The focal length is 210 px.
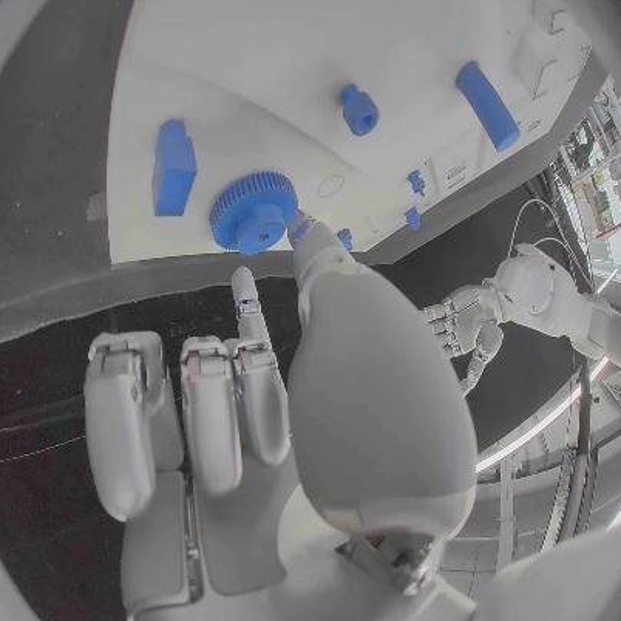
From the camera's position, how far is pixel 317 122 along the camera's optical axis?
8.3cm

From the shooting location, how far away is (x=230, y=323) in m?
0.696

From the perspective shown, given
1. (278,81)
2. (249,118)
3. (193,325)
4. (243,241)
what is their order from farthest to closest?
1. (193,325)
2. (243,241)
3. (249,118)
4. (278,81)

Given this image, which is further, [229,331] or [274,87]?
[229,331]

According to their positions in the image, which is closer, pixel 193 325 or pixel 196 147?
pixel 196 147

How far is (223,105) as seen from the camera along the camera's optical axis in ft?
0.214

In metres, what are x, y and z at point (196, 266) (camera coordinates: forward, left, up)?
(0.171, 0.103, 0.033)

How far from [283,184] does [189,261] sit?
0.326ft

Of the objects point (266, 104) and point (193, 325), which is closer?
point (266, 104)

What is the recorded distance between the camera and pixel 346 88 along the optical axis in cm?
6.9

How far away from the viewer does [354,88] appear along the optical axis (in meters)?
0.069

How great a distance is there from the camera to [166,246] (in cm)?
12.0

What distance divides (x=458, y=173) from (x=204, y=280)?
0.312 meters

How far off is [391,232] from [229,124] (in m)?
0.333

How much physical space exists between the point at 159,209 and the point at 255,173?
0.061 m

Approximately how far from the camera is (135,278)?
0.132 m

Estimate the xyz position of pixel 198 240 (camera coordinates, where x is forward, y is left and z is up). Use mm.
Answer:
(136, 81, 42)

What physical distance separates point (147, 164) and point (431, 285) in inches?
41.48

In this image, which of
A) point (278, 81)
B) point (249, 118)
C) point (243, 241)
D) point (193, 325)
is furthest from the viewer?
point (193, 325)

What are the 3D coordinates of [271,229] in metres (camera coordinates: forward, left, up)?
(0.130, 0.025, 0.042)

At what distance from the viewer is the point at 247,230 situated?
12.1 centimetres

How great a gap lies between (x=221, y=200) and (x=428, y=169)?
206mm

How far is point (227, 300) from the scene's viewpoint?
0.700 metres
